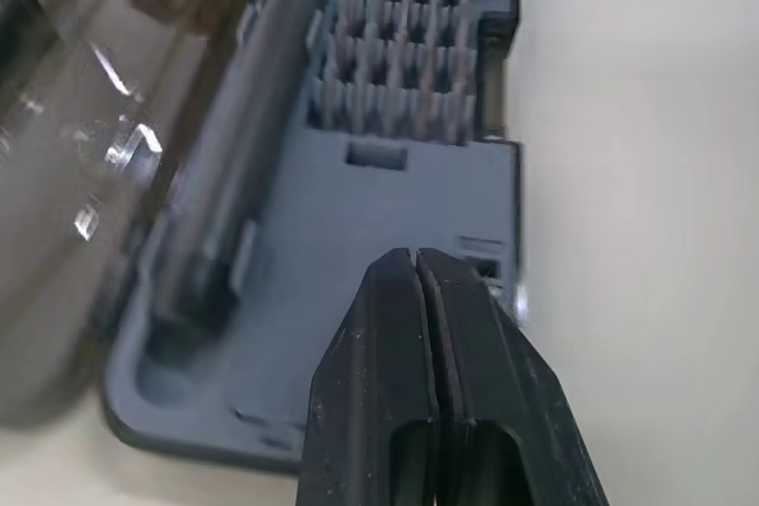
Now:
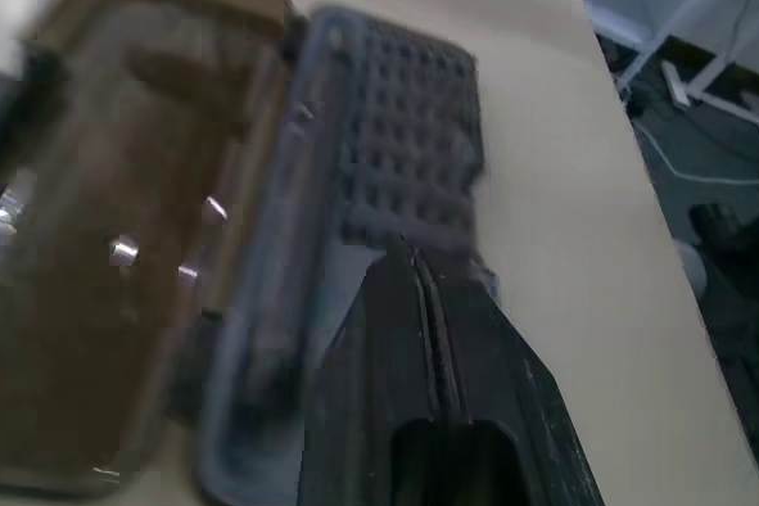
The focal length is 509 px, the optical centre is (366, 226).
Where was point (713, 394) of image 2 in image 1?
out of view
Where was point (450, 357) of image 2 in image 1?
on the gripper
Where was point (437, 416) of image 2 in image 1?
on the gripper
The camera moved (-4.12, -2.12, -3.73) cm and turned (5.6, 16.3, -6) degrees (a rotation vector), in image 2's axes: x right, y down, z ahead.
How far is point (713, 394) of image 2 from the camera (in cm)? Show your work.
Match in image 1: out of view, so can't triangulate
Depth by eye: about 18.8 cm
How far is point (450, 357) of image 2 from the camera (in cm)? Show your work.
Match in image 1: it moves with the camera, so can't triangulate
Depth by eye: about 6.3 cm
